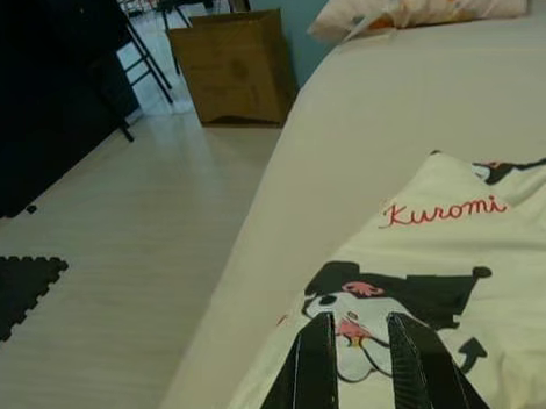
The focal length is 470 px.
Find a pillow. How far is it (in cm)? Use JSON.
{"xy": [347, 15], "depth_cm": 140.3}
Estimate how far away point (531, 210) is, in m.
0.618
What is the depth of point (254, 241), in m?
0.734
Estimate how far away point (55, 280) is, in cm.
146.0
